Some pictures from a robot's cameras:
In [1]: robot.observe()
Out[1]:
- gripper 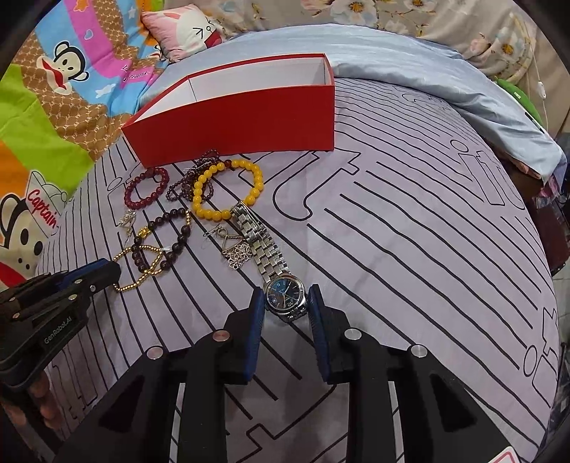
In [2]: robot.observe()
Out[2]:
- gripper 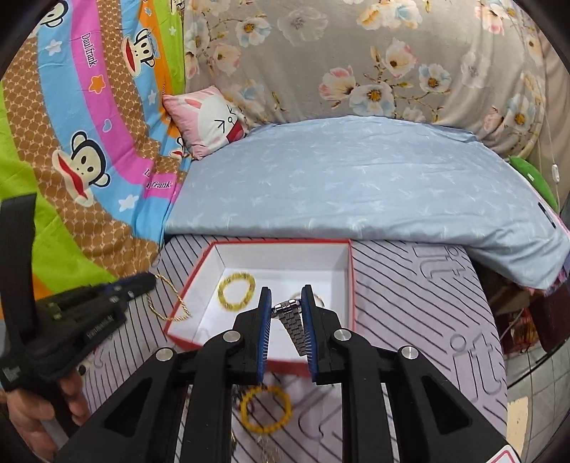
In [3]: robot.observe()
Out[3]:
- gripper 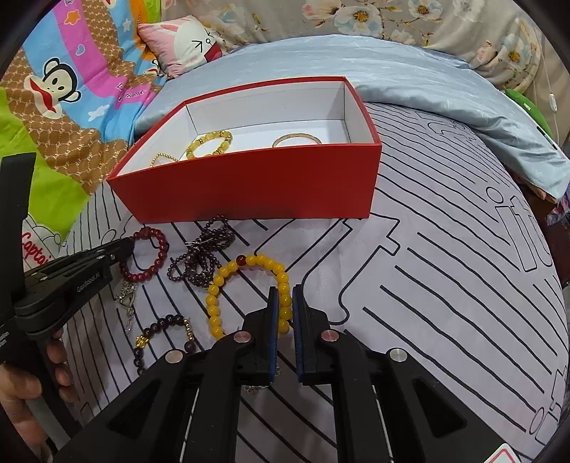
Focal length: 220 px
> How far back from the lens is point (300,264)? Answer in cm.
The range from the camera to point (300,264) is 15.2 cm.
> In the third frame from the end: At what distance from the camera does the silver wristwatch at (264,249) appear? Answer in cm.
The scene depth at the silver wristwatch at (264,249) is 14.7 cm.
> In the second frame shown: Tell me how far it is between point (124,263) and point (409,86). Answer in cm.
Point (124,263) and point (409,86) sit about 126.8 cm from each other.
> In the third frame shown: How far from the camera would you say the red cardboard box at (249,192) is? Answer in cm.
The estimated depth of the red cardboard box at (249,192) from the camera is 15.3 cm.
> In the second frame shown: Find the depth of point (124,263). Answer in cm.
Point (124,263) lies at roughly 44.2 cm from the camera.
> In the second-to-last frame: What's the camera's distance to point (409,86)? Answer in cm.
The photo places point (409,86) at a depth of 71.7 cm.
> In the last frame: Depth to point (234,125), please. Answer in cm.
Relative to the camera, point (234,125) sits at a depth of 28.5 cm.
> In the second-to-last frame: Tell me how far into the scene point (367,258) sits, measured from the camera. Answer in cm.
The distance between the lens and point (367,258) is 36.3 cm.
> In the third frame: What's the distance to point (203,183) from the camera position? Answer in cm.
Measured from the camera, point (203,183) is 14.7 cm away.
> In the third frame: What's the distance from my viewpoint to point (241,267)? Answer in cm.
Point (241,267) is at a depth of 15.7 cm.
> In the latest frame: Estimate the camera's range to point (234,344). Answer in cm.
The estimated depth of point (234,344) from the camera is 6.8 cm.
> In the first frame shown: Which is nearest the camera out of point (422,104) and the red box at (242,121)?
The nearer to the camera, of point (422,104) and the red box at (242,121), is the red box at (242,121).
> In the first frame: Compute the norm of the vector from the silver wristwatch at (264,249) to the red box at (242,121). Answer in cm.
Measured point to point, the silver wristwatch at (264,249) and the red box at (242,121) are 11.7 cm apart.
